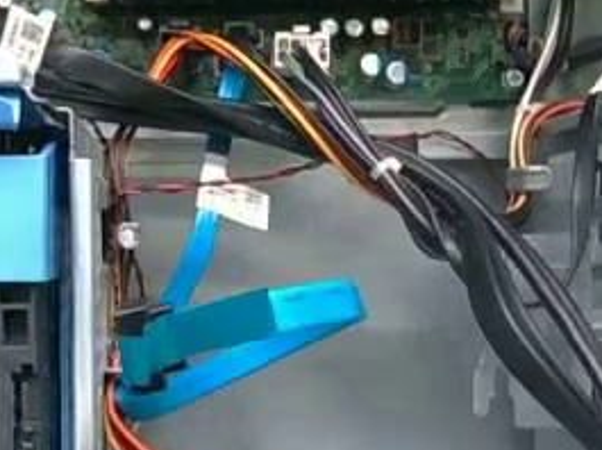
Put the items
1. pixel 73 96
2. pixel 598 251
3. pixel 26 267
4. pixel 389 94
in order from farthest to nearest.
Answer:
pixel 389 94
pixel 598 251
pixel 73 96
pixel 26 267

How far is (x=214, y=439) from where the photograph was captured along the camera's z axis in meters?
0.341

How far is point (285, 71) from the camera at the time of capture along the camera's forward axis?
0.994 ft

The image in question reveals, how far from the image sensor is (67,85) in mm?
254

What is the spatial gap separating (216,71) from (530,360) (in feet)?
0.477

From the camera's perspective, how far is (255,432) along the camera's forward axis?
34.4 centimetres

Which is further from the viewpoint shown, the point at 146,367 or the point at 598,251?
the point at 598,251

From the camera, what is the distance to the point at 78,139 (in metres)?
0.200

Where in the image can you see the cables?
(453, 232)

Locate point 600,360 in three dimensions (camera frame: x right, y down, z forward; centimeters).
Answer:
(7.4, 3.4, 23.8)

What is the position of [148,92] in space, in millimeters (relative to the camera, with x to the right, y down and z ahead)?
(-44, -38, 257)

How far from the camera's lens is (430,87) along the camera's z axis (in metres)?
0.337

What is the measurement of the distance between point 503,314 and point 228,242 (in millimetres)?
134

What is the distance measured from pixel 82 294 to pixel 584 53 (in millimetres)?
231

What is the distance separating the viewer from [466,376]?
355mm

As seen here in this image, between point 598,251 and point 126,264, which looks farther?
point 598,251

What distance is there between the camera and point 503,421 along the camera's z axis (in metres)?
0.356

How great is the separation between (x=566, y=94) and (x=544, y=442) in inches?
4.95
